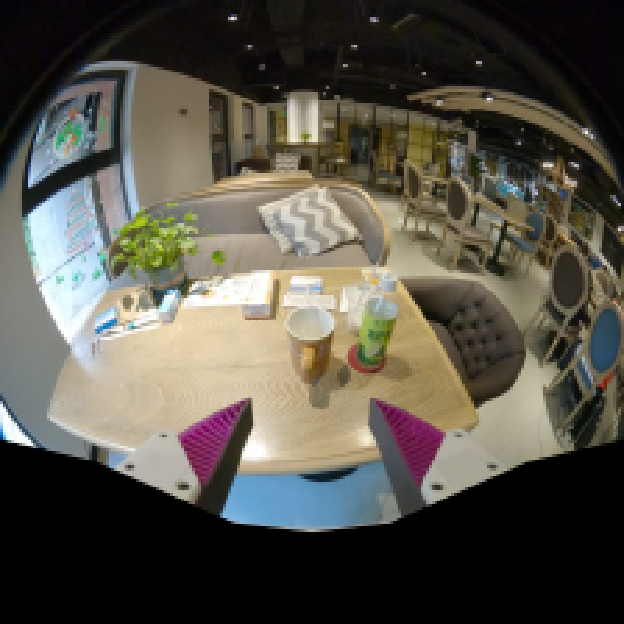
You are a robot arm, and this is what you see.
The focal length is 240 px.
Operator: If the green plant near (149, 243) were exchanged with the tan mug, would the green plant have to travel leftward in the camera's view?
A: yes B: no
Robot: B
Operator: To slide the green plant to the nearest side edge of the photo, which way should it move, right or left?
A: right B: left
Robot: B
